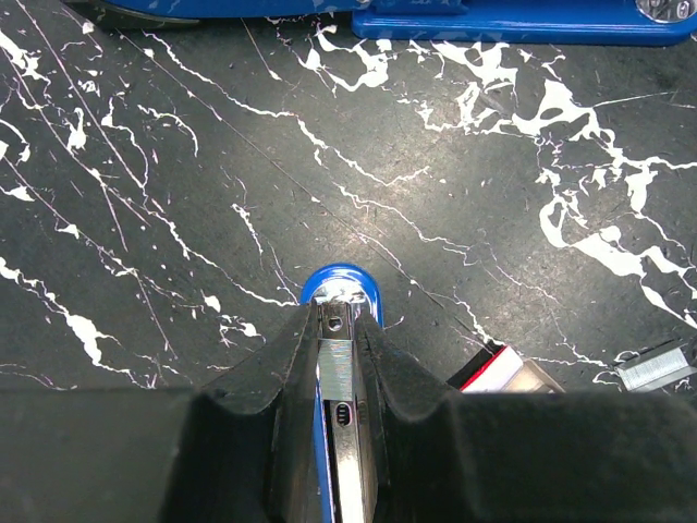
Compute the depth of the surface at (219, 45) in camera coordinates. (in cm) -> 20.6 cm
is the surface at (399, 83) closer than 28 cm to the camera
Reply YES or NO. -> YES
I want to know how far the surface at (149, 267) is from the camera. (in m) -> 0.209 m
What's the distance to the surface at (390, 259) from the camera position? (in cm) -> 19.7 cm
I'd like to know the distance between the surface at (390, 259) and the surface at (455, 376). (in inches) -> 2.4 in
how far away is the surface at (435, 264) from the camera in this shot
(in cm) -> 19.4 cm
